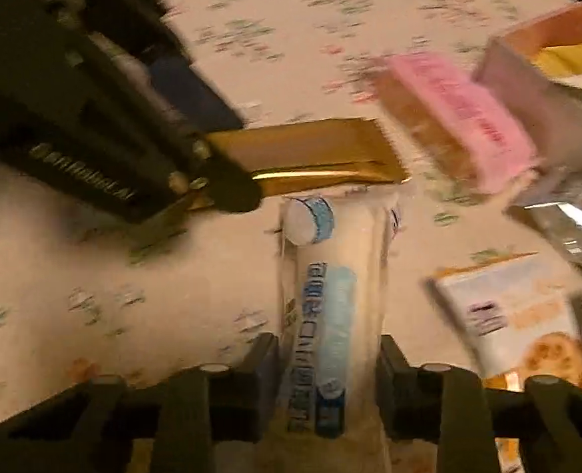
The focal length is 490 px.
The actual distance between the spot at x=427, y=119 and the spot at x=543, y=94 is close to 59 millimetres.
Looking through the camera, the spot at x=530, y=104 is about 215 millimetres away.
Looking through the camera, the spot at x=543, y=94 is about 206 millimetres away.
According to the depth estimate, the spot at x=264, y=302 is 185 millimetres from the camera.
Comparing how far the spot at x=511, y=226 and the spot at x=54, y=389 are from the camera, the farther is the spot at x=511, y=226.
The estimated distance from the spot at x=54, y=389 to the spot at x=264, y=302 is 85 millimetres.
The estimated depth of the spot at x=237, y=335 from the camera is 177 millimetres.
